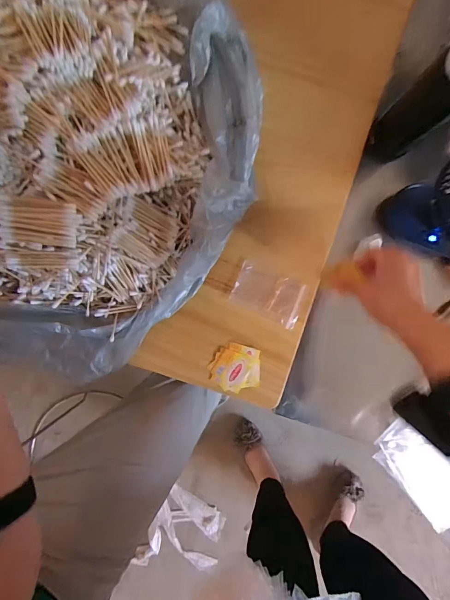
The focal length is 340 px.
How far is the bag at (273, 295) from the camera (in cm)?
47.8
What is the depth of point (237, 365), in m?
0.472
